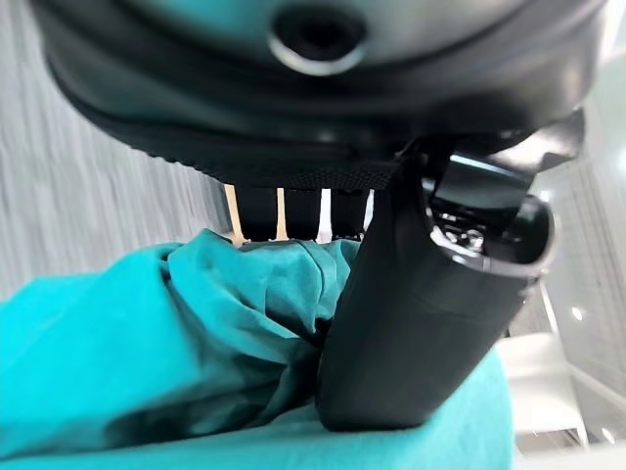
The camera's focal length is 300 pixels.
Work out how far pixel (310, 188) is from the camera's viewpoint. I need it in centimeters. Close to 8.9 cm.
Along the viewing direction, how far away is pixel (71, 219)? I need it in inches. Roughly 28.9 in.
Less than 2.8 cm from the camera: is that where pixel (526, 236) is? nope
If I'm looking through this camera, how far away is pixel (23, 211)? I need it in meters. 0.637 m or so.
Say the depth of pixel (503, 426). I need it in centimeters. Around 10.8 cm.
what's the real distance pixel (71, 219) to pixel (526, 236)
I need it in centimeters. Looks like 95.5 cm.
